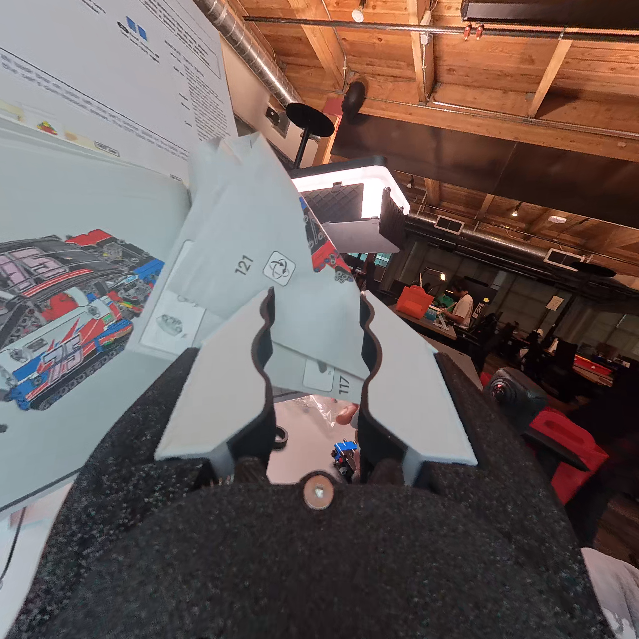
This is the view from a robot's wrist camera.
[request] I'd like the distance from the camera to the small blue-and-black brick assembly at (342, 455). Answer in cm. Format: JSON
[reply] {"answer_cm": 43.5}
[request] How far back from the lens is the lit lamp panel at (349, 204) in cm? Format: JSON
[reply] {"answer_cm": 39.6}
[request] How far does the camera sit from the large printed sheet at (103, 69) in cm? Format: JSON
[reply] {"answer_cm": 21.1}
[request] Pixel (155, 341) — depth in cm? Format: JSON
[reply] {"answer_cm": 13.1}
